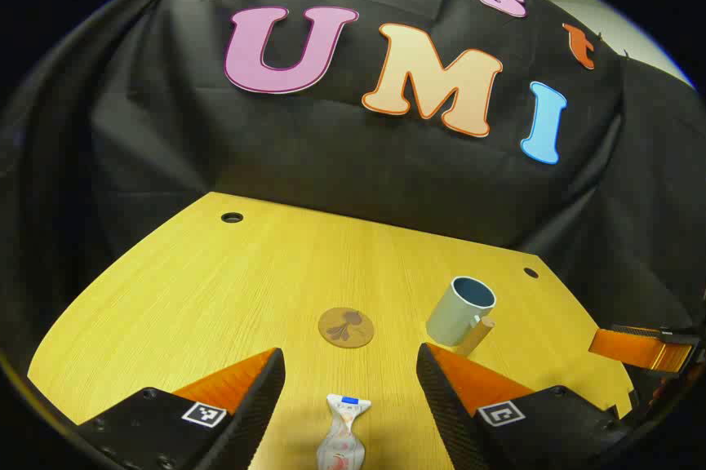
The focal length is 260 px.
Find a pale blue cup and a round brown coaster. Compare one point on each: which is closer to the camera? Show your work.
Pale blue cup: pixel (460, 309), depth ≈ 31.2 cm
Round brown coaster: pixel (346, 326), depth ≈ 35.6 cm
Depths: 31.2 < 35.6
Closer: pale blue cup
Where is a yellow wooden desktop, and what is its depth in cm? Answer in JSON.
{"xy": [222, 294], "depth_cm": 35.7}
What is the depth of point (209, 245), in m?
0.456
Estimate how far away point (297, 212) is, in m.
0.657
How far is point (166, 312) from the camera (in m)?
0.292
